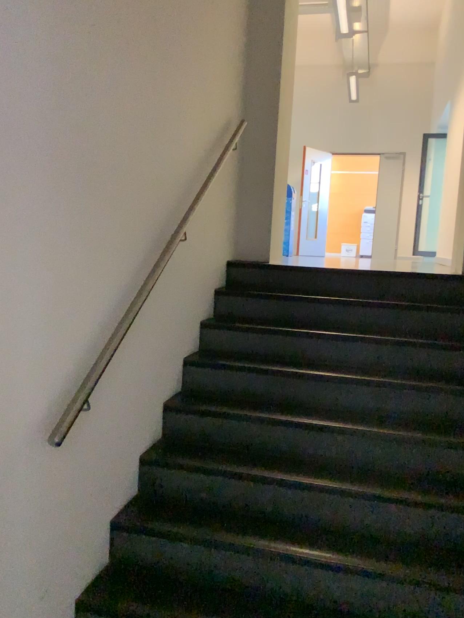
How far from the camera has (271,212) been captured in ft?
13.6

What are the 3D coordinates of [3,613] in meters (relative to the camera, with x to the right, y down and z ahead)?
(-0.63, 0.84, 1.61)

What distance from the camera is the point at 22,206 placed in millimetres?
1532

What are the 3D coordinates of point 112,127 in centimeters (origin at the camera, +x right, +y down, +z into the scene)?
(-41, -63, 201)

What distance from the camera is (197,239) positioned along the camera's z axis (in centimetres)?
311

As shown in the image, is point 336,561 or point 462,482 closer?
point 336,561

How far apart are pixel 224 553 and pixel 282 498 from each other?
1.08 ft

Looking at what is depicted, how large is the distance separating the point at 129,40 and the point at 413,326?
208 cm

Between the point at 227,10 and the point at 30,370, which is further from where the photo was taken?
the point at 227,10

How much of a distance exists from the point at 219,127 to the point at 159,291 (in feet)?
4.27

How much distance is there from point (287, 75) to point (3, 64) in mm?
2919

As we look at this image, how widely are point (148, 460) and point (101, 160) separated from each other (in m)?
1.33

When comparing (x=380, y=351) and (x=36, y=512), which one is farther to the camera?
(x=380, y=351)

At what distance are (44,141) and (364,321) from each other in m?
2.19

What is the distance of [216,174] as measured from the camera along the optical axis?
337cm

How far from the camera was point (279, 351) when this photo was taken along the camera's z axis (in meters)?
3.12

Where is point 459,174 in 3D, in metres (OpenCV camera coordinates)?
(1.59, -0.94, 4.03)

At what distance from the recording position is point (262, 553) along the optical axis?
217 centimetres

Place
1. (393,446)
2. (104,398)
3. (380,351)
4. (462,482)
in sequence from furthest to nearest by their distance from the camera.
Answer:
(380,351) → (393,446) → (462,482) → (104,398)

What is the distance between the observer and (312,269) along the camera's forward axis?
3.77 meters

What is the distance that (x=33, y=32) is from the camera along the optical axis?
152 cm

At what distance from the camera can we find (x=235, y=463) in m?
2.57

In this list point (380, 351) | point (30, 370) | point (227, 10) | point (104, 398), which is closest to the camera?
point (30, 370)
